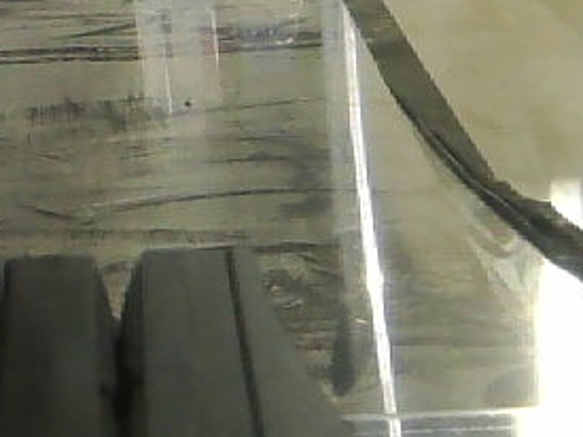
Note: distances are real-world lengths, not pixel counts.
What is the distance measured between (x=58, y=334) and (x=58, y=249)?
197 mm

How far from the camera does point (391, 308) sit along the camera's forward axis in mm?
268

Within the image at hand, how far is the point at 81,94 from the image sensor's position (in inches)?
14.79

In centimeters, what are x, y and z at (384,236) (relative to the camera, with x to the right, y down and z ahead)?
(2.5, 0.4, 29.5)

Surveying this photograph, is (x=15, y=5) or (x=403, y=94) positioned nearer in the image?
(x=403, y=94)

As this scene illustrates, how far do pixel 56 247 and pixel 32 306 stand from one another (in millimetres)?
193

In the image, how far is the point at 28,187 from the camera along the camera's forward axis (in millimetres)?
319

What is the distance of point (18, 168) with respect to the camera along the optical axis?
32.9cm

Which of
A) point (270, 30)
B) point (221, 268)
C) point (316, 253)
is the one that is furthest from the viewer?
point (270, 30)

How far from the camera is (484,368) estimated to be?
0.250 meters

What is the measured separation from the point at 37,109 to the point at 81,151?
3.9 centimetres

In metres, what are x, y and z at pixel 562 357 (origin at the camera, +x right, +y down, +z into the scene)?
(0.059, 0.030, 0.253)

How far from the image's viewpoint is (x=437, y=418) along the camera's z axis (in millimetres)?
237

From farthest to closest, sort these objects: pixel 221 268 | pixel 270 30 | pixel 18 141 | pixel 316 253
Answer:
pixel 270 30 → pixel 18 141 → pixel 316 253 → pixel 221 268

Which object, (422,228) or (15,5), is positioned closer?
(422,228)

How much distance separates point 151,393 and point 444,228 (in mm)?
213

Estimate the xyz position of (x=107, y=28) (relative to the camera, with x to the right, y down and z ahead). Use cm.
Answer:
(-7.7, -7.9, 43.2)

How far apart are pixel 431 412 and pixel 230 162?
11.9 cm

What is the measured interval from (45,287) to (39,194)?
220 mm

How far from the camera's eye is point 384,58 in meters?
0.397

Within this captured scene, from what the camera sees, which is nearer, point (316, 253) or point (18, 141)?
point (316, 253)

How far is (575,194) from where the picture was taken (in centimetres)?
31.1

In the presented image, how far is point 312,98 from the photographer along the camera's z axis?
36.7 centimetres
